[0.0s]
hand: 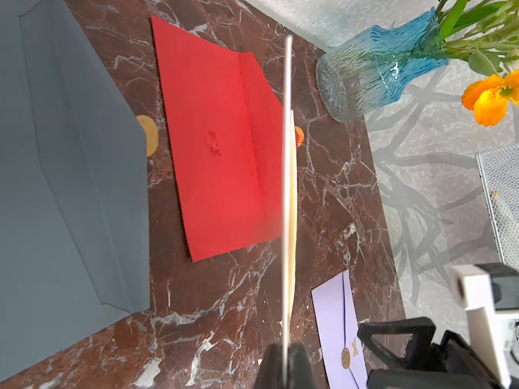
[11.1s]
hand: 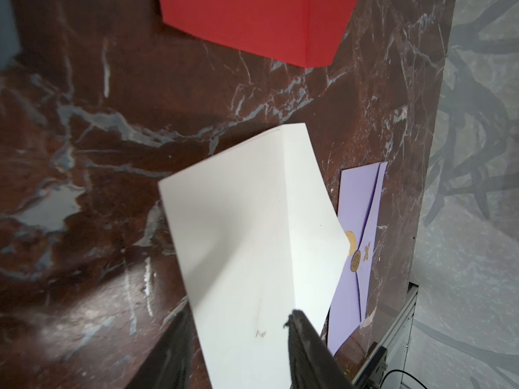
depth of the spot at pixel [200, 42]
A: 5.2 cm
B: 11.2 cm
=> B: 11.2 cm
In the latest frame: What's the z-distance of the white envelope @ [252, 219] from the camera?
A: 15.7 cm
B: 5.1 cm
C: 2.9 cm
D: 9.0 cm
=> A: 15.7 cm
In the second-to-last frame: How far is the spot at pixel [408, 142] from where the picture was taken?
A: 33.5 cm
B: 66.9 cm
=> B: 66.9 cm
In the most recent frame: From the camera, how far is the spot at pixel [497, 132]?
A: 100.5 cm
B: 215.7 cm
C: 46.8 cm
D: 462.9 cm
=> C: 46.8 cm
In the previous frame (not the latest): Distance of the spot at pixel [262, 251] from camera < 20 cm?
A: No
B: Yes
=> A: No
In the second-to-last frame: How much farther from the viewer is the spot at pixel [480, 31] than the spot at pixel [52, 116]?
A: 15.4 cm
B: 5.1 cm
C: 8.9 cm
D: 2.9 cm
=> A: 15.4 cm
